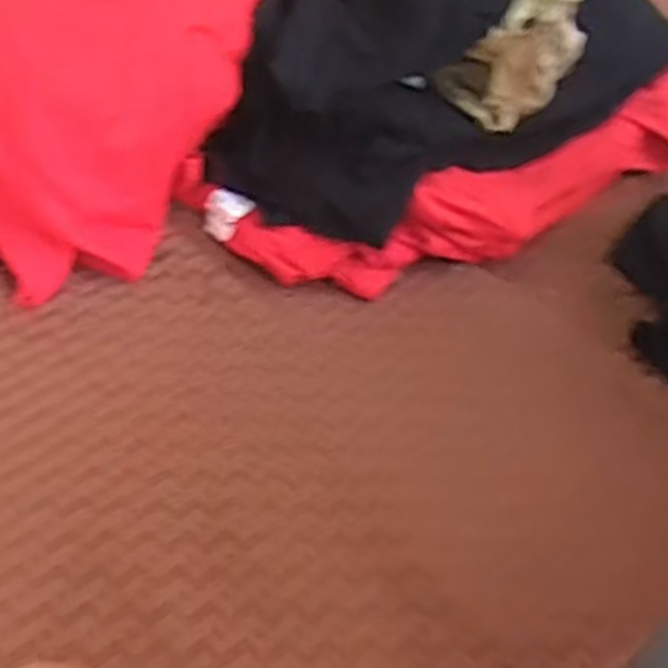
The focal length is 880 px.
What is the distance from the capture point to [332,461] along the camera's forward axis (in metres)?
0.506

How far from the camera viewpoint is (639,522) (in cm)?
50.0

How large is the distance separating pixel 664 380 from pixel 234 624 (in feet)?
1.089

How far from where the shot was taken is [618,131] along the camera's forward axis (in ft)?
2.505

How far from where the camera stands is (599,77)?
0.738 meters

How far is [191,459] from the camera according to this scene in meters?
0.497

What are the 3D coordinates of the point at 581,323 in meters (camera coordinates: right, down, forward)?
(0.172, -0.007, 0.619)

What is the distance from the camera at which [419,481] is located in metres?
0.500

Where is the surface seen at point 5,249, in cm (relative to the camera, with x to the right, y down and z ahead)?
(-21.1, -5.4, 56.1)

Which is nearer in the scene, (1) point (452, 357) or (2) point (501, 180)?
(1) point (452, 357)

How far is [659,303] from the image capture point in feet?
2.049

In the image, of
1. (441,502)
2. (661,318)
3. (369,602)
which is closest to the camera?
(369,602)

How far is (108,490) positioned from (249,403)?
0.100m

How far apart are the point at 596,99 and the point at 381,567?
46.9 centimetres

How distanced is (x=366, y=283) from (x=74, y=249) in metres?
0.197

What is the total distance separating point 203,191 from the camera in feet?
2.084

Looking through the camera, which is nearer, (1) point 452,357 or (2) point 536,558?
(2) point 536,558

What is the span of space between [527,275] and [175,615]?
0.362m

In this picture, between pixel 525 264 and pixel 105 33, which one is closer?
pixel 105 33

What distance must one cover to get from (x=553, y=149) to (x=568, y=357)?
0.210 m

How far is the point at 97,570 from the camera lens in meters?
0.443

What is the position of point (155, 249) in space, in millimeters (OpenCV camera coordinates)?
(-124, -59, 610)

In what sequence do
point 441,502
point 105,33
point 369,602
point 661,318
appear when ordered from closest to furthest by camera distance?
point 369,602, point 441,502, point 105,33, point 661,318
